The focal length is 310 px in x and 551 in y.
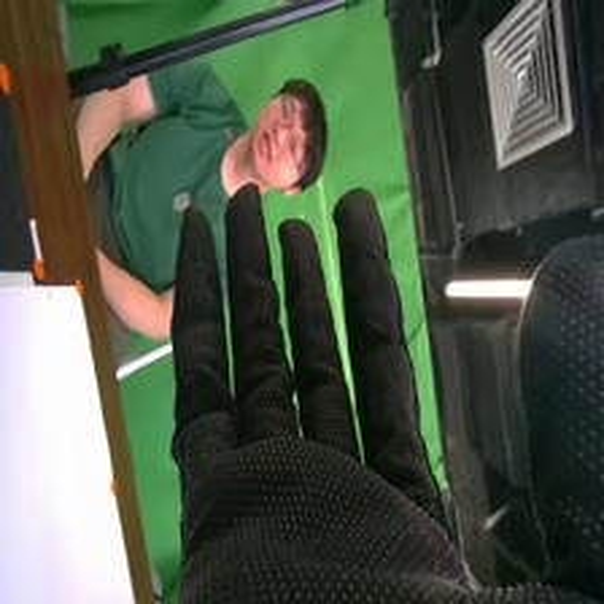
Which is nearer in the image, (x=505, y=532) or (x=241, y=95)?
(x=241, y=95)

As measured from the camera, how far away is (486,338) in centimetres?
211.4

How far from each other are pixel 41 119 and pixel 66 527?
26.7cm

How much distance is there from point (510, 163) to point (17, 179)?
7.269ft

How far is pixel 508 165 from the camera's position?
1.896 meters

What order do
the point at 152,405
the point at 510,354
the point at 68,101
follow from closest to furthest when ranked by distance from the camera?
the point at 68,101, the point at 152,405, the point at 510,354

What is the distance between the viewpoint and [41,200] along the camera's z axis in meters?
0.337

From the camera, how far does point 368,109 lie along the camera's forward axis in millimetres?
1489

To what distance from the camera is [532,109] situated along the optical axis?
1675 millimetres

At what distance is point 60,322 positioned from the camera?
0.338 m

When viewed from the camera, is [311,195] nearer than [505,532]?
Yes

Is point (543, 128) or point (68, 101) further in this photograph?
point (543, 128)

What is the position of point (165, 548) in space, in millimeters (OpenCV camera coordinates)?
(-611, 615, 1329)

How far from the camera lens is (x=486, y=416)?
7.081ft

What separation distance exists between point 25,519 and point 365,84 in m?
1.518

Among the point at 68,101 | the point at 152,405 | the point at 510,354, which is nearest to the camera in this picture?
the point at 68,101

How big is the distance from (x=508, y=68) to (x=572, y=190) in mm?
538

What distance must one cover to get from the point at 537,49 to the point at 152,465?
2270 millimetres

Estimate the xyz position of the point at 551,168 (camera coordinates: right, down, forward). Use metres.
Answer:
(1.342, -0.403, 1.643)

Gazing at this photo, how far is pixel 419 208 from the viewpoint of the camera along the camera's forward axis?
274.5 cm

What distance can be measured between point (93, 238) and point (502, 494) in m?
2.565

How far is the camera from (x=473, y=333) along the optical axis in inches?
88.13

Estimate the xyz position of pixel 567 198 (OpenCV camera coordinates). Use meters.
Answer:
(1.378, -0.300, 1.583)
